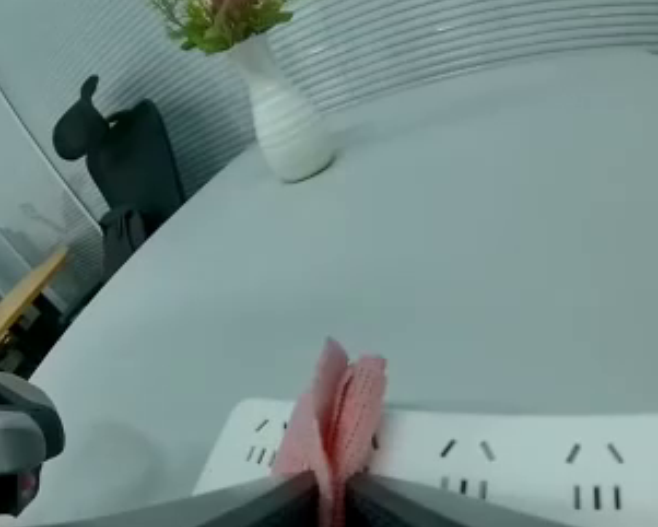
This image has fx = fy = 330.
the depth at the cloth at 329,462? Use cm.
About 9.0 cm.
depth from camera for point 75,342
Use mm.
421 mm, roughly.
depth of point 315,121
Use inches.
I'd say 18.7 in.
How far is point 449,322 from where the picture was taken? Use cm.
19.2 cm.
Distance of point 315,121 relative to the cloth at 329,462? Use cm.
It's about 47.1 cm.
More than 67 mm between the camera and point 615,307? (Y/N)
Y
